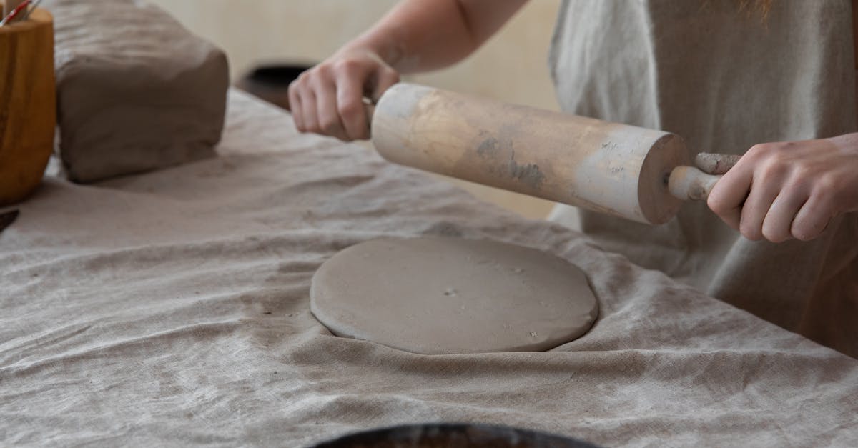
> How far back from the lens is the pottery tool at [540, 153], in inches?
42.3in
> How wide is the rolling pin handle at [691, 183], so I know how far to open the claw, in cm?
2.5cm
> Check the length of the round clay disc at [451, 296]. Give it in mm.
221mm
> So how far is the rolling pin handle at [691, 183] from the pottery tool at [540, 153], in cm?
12.3cm
